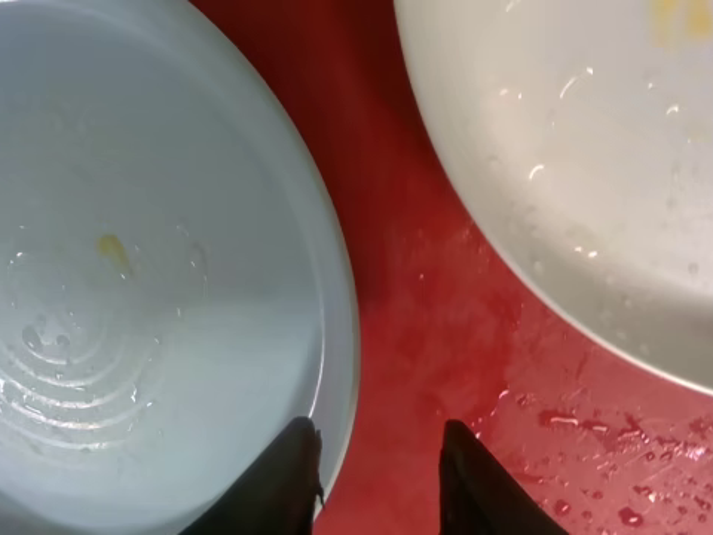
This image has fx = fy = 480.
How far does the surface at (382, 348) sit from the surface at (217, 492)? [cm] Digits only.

6.9

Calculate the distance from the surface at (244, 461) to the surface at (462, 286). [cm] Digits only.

8.1

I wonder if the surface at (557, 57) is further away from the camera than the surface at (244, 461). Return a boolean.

false

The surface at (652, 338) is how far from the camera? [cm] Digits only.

10.5

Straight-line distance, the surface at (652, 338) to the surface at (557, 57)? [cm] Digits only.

6.6

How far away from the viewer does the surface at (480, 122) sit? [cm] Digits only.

10.9

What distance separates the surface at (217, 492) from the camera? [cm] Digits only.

14.6

